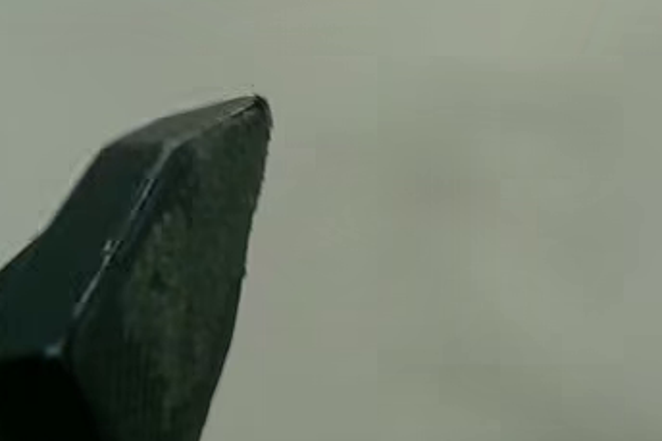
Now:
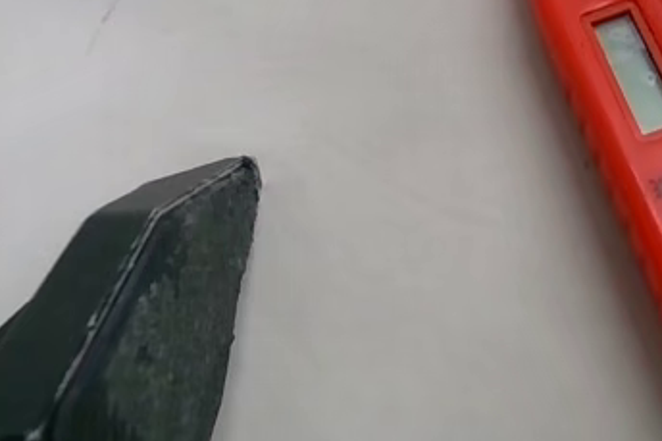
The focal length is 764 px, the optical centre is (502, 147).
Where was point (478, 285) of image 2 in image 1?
out of view
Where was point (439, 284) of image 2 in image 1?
out of view
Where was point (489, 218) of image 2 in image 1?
out of view
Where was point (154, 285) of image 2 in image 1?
on the gripper
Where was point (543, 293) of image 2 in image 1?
out of view
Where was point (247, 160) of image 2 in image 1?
on the gripper
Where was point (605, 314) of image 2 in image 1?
out of view
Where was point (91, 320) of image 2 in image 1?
on the gripper
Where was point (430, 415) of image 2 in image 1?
out of view
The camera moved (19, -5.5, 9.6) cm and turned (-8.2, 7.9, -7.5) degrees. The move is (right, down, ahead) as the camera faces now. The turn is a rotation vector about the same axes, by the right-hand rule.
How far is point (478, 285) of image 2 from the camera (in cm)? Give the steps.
In image 1: out of view, so can't triangulate
Depth by eye ≈ 10.0 cm
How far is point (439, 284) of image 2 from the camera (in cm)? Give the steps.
In image 1: out of view, so can't triangulate
Depth by eye ≈ 10.0 cm
